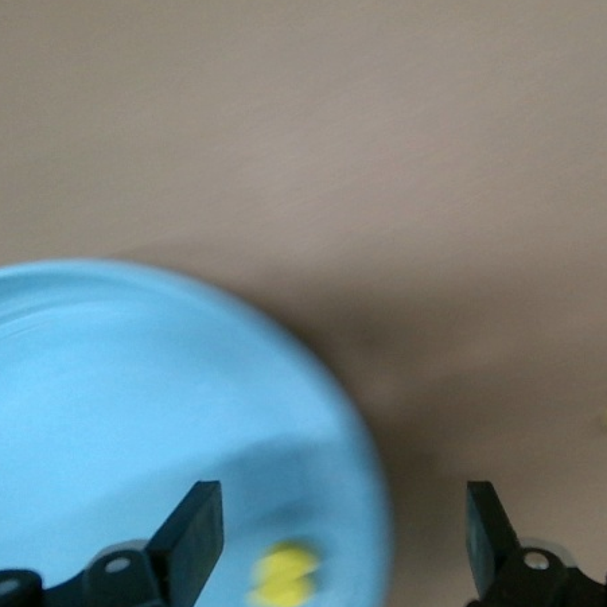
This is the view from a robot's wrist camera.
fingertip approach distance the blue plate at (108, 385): 24 mm
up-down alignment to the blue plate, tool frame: up: 31 mm
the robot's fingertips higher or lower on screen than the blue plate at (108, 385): lower
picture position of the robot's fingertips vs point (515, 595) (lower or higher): higher
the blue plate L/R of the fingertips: left
